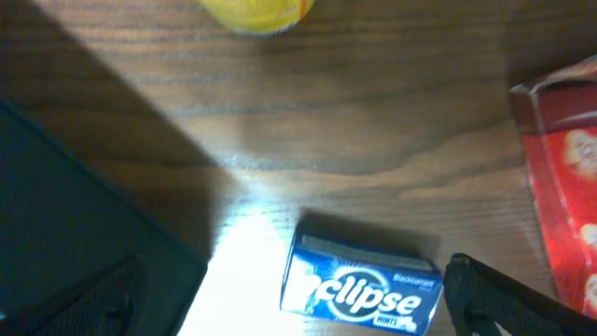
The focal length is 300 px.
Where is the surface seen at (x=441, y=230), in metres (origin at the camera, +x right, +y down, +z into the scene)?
(0.081, 0.035, 0.166)

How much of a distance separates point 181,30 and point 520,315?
162mm

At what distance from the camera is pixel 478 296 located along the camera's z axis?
0.263 ft

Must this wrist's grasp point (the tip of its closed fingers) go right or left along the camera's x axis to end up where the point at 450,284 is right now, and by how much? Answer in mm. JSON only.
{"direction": "right", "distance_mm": 49}

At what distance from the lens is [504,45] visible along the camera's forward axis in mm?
146

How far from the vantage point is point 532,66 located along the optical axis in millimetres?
148

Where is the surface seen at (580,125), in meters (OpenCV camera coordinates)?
(0.110, -0.016, 0.116)

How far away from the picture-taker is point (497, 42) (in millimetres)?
145

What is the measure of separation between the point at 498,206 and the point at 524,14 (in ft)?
0.32

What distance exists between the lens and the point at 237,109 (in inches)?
5.96

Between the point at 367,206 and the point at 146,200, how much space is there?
0.389 ft

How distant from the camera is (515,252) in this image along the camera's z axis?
170 millimetres

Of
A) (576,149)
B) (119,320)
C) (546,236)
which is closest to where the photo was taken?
(119,320)

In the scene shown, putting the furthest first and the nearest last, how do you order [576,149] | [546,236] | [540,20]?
1. [546,236]
2. [540,20]
3. [576,149]

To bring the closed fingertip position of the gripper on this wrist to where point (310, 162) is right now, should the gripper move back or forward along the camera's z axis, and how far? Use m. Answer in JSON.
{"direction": "forward", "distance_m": 0.063}

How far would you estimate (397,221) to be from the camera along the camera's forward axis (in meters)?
0.17

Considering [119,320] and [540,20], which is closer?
[119,320]

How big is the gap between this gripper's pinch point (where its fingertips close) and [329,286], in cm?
6.1

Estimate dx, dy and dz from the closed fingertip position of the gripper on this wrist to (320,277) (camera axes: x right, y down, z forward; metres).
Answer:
(0.012, 0.019, 0.053)

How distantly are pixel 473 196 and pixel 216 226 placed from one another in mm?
140

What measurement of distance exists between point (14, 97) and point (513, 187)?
26.1 cm

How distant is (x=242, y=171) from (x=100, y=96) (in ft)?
0.26

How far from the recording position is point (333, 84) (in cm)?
14.9

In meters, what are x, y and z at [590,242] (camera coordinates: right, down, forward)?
(0.132, 0.034, 0.135)

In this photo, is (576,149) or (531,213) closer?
(576,149)

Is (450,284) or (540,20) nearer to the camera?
(450,284)

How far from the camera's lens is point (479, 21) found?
0.14 meters
